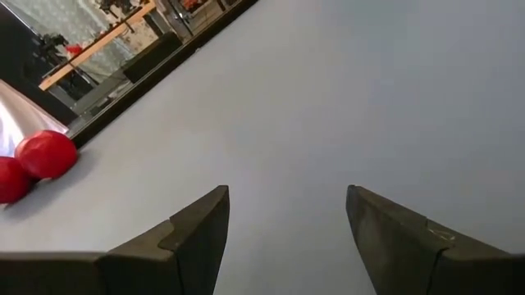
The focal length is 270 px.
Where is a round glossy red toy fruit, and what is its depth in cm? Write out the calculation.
Pixel: (46, 156)
Edges: (32, 136), (62, 173)
Size in pixels = √((62 - 32)² + (173 - 136)²) = 48 px
True size ≈ 6.3 cm
Distance from the camera = focal length × true size / size in pixels = 270 × 6.3 / 48 = 35.4 cm
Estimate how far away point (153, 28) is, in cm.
299.2
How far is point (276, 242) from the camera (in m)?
0.140
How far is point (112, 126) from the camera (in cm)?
42.3
